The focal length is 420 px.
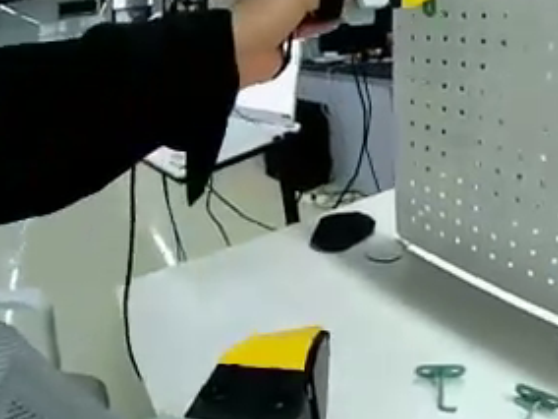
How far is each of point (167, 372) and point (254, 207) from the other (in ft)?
7.450

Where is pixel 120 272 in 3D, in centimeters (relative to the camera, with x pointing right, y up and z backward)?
(-88.8, -35.7, -215.0)

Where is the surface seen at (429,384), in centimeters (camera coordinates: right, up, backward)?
(12.1, -16.3, -33.8)

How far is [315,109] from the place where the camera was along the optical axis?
2.651 m

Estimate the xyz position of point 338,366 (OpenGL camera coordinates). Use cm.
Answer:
(4.7, -15.2, -38.1)

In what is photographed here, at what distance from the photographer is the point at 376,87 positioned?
233.5cm

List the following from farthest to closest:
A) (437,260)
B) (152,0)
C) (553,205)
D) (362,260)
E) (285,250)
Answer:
(152,0) > (285,250) > (362,260) > (437,260) > (553,205)

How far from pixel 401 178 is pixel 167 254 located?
1946 millimetres

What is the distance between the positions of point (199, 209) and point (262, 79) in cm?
245.8

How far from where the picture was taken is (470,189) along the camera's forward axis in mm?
413

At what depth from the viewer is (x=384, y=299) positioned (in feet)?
1.522

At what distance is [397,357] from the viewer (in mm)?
378

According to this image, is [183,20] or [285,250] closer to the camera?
[183,20]

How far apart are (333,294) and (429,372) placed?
0.171 m

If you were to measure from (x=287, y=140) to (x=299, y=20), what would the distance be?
0.441 meters

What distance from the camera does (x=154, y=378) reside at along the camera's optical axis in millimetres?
395

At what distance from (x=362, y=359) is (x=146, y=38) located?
332 mm

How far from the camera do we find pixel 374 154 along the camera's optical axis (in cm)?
249.2

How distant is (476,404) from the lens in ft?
0.990

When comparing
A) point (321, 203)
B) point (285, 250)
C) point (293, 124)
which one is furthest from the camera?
point (321, 203)

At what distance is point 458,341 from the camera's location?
14.78 inches

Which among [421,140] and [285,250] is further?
[285,250]

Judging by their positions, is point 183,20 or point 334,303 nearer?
point 183,20
